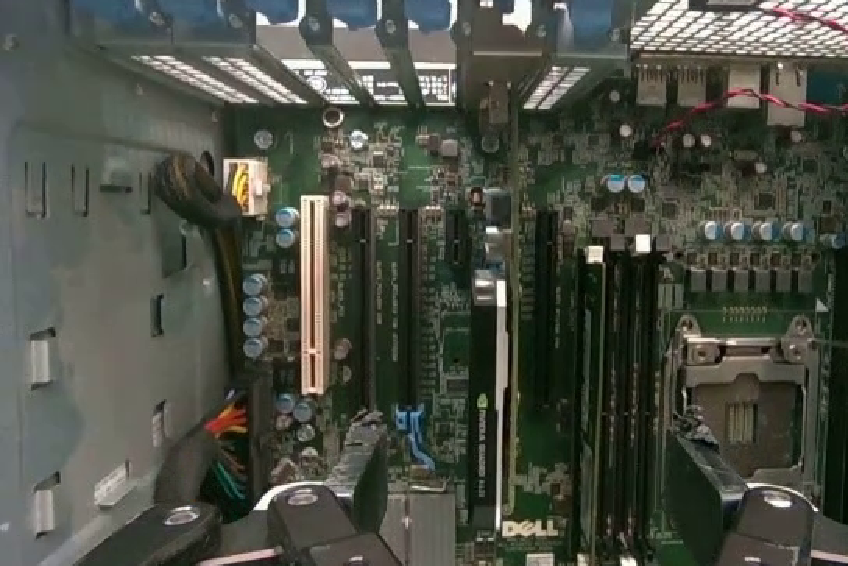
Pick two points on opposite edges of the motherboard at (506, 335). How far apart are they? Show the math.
Physical size ≈ 26.3 cm
Edge pixels: (245, 330), (818, 342)
Apparent size = √((818 − 245)² + (342 − 330)²) = 573 px
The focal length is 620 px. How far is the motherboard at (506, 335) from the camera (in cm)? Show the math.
Depth = focal length × physical size ÷ apparent size = 620 × 26.3 ÷ 573 = 28.5 cm
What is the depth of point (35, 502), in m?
0.152
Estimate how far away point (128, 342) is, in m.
0.195
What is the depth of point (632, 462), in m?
0.286
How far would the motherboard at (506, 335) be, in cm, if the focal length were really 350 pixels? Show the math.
Depth = focal length × physical size ÷ apparent size = 350 × 26.3 ÷ 573 = 16.1 cm
